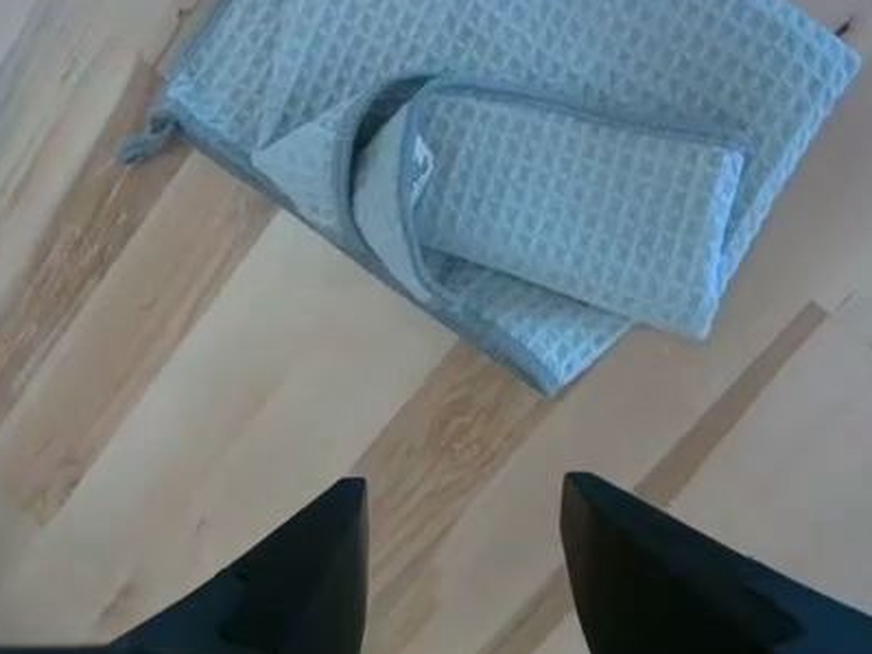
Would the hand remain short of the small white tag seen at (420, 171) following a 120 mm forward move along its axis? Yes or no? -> yes
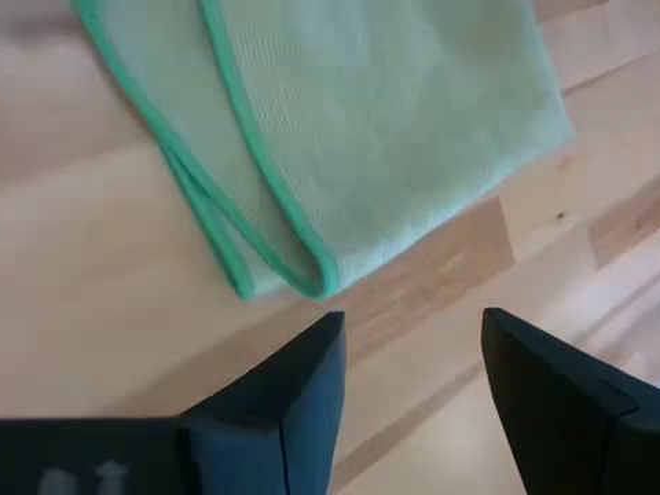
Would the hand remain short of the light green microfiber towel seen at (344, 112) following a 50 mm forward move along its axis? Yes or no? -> yes
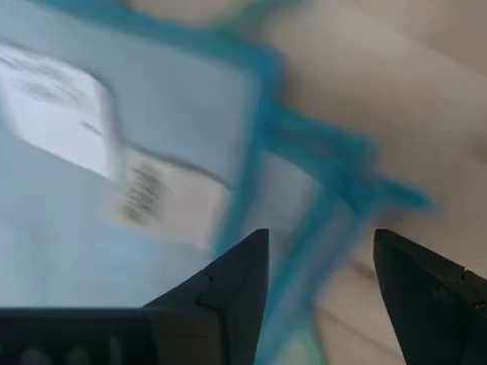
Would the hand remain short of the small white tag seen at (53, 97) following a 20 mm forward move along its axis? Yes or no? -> yes
